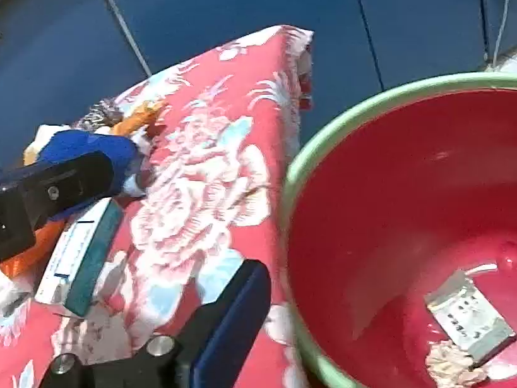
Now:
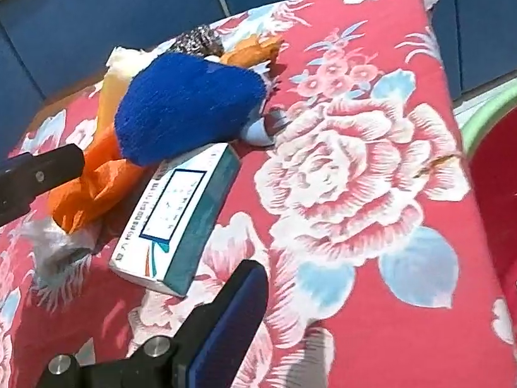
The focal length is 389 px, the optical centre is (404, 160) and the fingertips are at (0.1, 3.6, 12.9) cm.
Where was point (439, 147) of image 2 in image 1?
[253, 181]
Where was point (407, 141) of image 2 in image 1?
[232, 179]
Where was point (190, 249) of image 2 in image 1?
[85, 281]
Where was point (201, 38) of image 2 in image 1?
[103, 111]
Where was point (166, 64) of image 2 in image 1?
[60, 140]
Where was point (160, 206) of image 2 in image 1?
[67, 251]
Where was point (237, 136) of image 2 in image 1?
[120, 190]
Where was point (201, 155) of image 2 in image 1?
[93, 209]
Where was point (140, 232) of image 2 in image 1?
[54, 272]
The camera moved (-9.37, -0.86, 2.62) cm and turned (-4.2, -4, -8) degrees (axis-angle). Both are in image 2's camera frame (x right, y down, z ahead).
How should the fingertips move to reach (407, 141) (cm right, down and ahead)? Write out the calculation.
Same point in image 1: (232, 179)
Lens distortion: too large to triangulate
Depth by eye ≈ 21.1 cm
Right of the camera = (x - centre x) · depth / focal length = (407 - 404) · 21.1 / 389 = 0.2 cm
Down from the camera = (y - centre y) · depth / focal length = (141 - 160) · 21.1 / 389 = -1.0 cm
From the fingertips = (right, down, depth) - fingertips = (0.2, -1.0, 21.1) - (0.1, 3.6, 12.9) = (0.1, -4.6, 8.2) cm
Between the fingers? no
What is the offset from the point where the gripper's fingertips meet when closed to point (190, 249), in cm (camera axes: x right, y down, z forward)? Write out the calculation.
Same point in image 1: (85, 281)
Lens distortion: too large to triangulate
Depth by eye ≈ 17.1 cm
Right of the camera ≈ -10.8 cm
Down from the camera ≈ 4.5 cm
From the fingertips = (right, down, depth) - fingertips = (-10.8, 4.5, 17.1) - (0.1, 3.6, 12.9) = (-10.9, 0.9, 4.2) cm
Between the fingers? no
